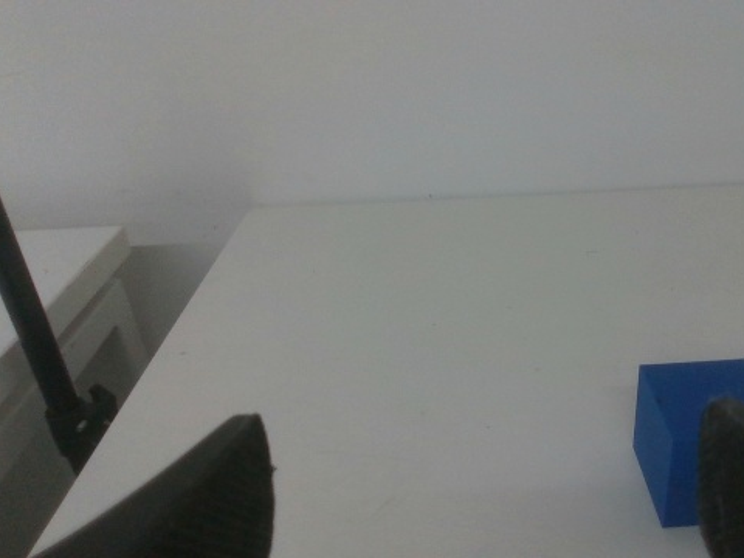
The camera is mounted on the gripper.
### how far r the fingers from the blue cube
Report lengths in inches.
8.1 inches

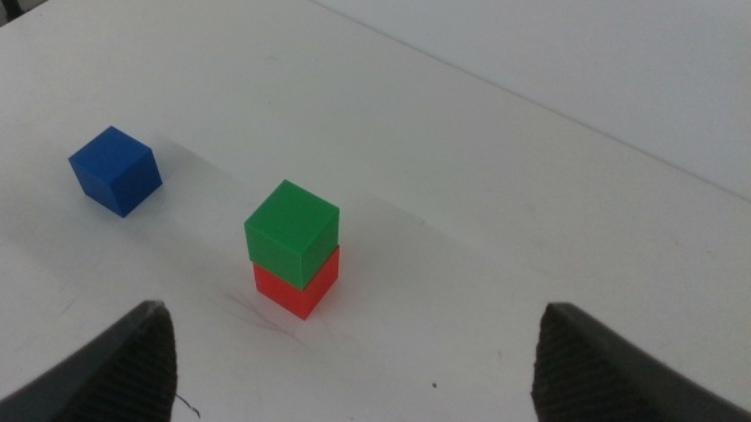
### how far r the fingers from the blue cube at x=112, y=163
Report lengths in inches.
17.3 inches

